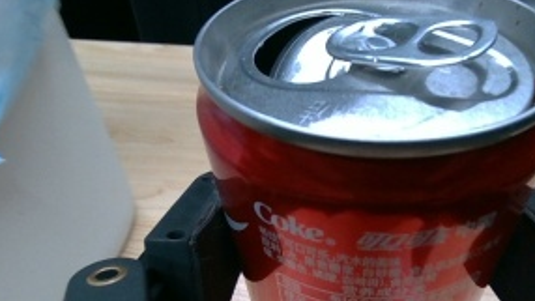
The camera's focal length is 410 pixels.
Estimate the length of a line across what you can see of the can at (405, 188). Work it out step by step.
Actual size ≈ 5.4 cm
Endpoints: (217, 188), (532, 188)
Apparent size = 532 - 217 = 315 px
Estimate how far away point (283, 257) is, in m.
0.071
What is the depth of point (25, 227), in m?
0.174
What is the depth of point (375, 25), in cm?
8.5
